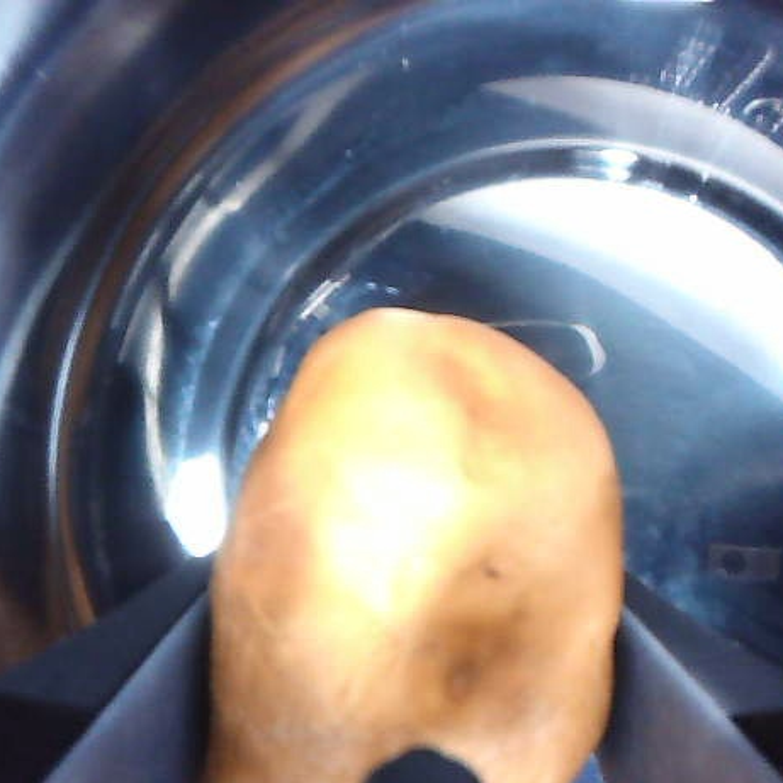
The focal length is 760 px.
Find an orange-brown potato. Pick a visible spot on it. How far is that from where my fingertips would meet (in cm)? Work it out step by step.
Where the fingertips would meet: at (411, 553), depth ≈ 13.4 cm
Orange-brown potato: at (416, 590), depth ≈ 8.0 cm
Ahead = object depth - fingertip depth = 8.0 - 13.4 = -5.4 cm
Right of the fingertips ≈ 0.1 cm
Down from the fingertips ≈ -0.7 cm
Distance = √(ahead² + right² + down²) = √((-5.4)² + 0.1² + (-0.7)²) = 5.4 cm
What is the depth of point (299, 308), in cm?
16.2
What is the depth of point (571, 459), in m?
0.092
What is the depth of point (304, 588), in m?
0.081
